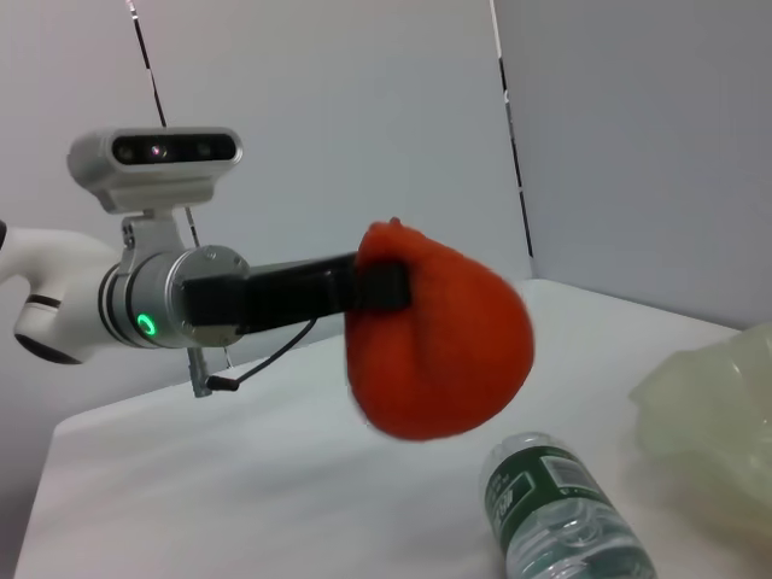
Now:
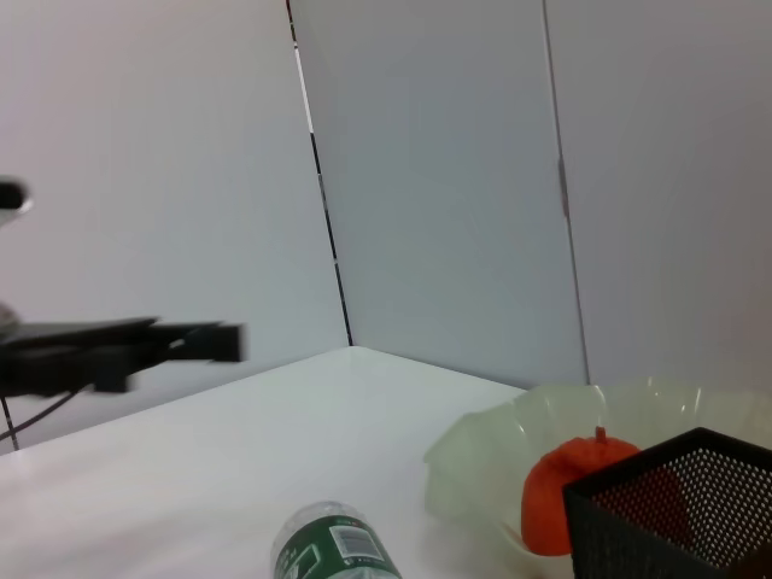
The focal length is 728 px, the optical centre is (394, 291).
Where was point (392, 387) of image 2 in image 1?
[583, 321]
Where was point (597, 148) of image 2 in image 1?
out of view
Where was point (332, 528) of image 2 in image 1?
[543, 458]
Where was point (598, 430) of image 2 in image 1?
out of view
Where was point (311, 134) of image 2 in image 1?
[499, 58]
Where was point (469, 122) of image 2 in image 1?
[679, 37]
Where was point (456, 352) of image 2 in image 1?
[653, 287]
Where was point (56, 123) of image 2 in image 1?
[259, 66]
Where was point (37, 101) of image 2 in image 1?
[243, 45]
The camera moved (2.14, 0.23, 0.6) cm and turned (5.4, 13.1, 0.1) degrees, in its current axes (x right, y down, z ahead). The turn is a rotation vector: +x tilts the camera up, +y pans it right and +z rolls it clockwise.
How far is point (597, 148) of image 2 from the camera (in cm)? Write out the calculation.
In image 1: out of view, so can't triangulate
Depth ~ 56.1 cm
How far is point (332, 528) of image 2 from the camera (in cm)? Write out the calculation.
In image 1: (543, 458)
Lens distortion: small
Corrected for the turn = (543, 458) rotated by (-5.4, -13.1, -0.1) degrees = (376, 528)
Parallax in x = 376 - 332 = 44 px
Pixels from centre = 376 - 394 = -18 px
Depth = (focal length * move right - pixels from centre * move ahead) / parallax = (728 * 2.14 - (-18) * 0.6) / 44 = (1557.92 - (-10.8)) / 44 = 1568.72 / 44 = 35.7 cm
